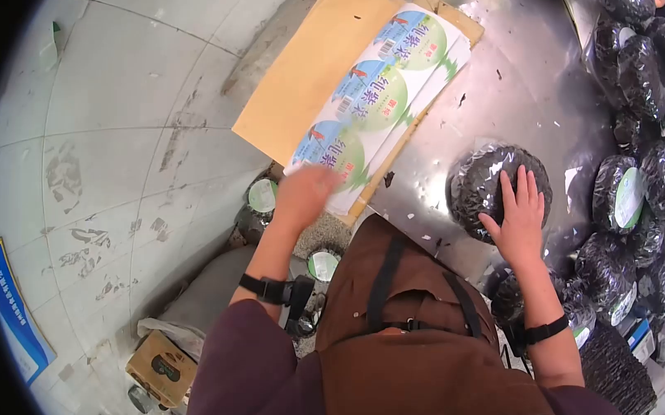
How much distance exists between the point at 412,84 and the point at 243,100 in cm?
37.3

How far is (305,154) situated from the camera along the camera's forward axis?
1.550 ft

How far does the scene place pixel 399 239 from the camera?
0.555 meters

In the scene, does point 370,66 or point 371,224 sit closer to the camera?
point 370,66

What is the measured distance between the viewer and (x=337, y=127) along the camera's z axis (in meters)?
0.445

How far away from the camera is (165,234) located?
73.0cm

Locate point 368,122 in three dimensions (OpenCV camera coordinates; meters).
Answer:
(0.061, -0.152, 0.429)

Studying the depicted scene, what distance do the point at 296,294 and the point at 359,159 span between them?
258 millimetres

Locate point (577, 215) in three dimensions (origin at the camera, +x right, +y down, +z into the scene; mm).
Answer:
(600, 22, 405)

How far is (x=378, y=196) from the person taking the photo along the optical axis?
512 mm

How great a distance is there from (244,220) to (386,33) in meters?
1.124

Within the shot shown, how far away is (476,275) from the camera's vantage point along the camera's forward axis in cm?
50.5

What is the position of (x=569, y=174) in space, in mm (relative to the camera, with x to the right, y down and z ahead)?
(543, -79, 392)

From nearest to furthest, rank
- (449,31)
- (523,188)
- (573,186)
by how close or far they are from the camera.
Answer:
(523,188), (449,31), (573,186)

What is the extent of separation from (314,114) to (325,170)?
179 millimetres

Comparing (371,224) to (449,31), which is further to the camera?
(371,224)

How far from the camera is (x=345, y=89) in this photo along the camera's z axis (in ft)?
1.407

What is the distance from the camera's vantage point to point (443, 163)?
465 millimetres

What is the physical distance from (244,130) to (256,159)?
56.3 cm

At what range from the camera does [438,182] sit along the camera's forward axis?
47.6cm

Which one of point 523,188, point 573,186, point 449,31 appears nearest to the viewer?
point 523,188

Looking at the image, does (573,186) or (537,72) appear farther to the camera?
(573,186)

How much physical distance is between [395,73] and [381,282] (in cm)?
37.2
